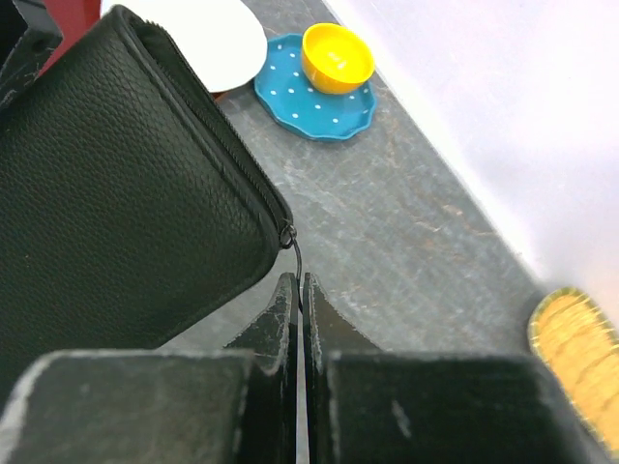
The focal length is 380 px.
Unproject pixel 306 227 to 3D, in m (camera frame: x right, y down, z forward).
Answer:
(-0.002, -0.007, 0.492)

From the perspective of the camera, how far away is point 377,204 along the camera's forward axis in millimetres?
549

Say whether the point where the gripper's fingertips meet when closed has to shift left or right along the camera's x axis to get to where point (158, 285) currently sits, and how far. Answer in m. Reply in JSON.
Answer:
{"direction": "left", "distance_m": 0.055}

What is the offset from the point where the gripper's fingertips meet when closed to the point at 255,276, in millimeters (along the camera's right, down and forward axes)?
(-17, -4, -8)

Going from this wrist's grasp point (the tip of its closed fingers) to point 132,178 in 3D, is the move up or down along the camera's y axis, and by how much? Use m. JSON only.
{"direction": "up", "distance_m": 0.040}

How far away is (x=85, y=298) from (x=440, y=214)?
529 mm

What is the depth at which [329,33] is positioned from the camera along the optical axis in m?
0.560

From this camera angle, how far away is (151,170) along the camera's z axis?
5.15 inches

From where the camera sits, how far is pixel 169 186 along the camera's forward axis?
13.2 cm

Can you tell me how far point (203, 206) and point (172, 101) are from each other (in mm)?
36

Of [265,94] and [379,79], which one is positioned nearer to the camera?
[265,94]

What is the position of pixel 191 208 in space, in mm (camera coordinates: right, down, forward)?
(-41, -9, 134)

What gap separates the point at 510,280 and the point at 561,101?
0.264 metres

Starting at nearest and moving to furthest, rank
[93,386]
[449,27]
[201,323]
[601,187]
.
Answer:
1. [93,386]
2. [201,323]
3. [601,187]
4. [449,27]

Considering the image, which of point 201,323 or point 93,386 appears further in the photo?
point 201,323

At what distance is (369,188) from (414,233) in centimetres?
9.2

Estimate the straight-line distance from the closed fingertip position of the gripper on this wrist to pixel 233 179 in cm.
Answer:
4.9

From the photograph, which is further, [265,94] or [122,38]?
[265,94]

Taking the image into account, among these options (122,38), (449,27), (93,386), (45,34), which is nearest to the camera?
(93,386)

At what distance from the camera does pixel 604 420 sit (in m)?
0.515

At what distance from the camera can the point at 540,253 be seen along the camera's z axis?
61.0cm

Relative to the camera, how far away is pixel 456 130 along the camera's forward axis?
62.7 cm

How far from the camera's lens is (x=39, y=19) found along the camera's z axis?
0.484 feet

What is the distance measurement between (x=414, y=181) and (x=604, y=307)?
1.137 ft

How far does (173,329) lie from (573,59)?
562mm

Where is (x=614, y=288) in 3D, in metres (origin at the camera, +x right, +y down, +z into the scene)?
(0.449, 0.082, 0.548)

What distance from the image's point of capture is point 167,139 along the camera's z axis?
12.8 centimetres
